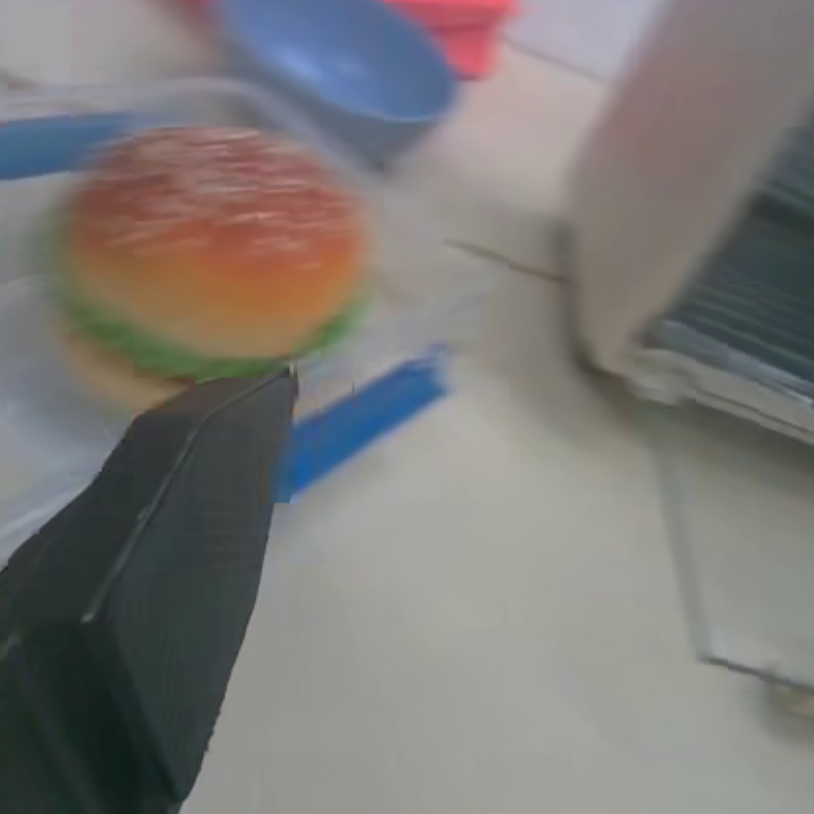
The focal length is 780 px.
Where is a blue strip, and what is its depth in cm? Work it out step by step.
Location: (333, 435)
Edge pixels: (345, 398), (375, 442)
Apparent span = sqrt((375 - 345)**2 + (442 - 398)**2) = 53 px
Physical span ~ 1.7 cm
Depth = focal length * physical span / apparent span = 780 * 1.7 / 53 = 25.0 cm
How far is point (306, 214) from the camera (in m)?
0.228
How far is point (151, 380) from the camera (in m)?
0.219
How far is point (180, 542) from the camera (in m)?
0.067
